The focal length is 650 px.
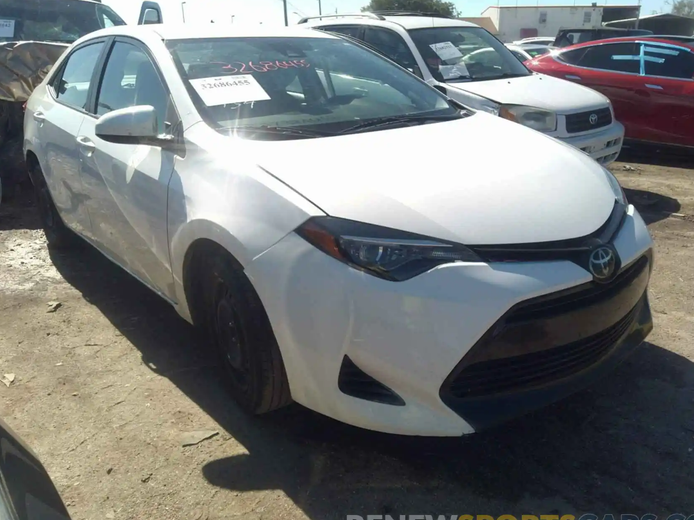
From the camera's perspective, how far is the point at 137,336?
3.71m

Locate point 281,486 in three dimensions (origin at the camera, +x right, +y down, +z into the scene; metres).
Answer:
(-0.24, 0.85, 2.43)

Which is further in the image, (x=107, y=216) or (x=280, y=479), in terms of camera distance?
(x=107, y=216)

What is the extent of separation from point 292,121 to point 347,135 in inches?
11.4

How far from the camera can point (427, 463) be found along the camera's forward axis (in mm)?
2527

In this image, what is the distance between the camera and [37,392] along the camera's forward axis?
320 cm

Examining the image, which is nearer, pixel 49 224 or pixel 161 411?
pixel 161 411

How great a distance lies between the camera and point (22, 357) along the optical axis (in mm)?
3548

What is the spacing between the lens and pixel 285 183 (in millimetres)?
2393

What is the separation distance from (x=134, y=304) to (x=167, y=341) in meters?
0.66

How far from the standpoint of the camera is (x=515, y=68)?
680 cm

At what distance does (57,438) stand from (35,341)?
110 centimetres

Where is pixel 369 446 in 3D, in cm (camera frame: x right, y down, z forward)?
(9, 76, 264)

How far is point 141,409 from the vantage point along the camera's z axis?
3.00 metres

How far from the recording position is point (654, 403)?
2.83m

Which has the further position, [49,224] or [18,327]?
[49,224]

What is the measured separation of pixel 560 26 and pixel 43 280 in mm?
53421

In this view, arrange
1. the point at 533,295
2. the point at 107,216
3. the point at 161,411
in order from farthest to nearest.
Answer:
the point at 107,216 → the point at 161,411 → the point at 533,295

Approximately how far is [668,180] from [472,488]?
18.7 ft

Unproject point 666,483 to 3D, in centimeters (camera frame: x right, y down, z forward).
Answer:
(117, 82, 236)

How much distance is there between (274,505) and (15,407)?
151 centimetres

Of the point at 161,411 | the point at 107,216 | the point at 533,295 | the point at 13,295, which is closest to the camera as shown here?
the point at 533,295

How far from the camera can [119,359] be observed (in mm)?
3465
